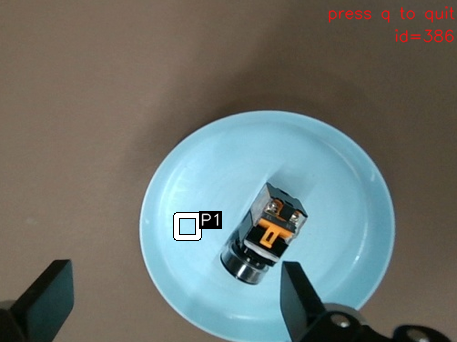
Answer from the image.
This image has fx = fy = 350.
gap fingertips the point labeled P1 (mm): 108
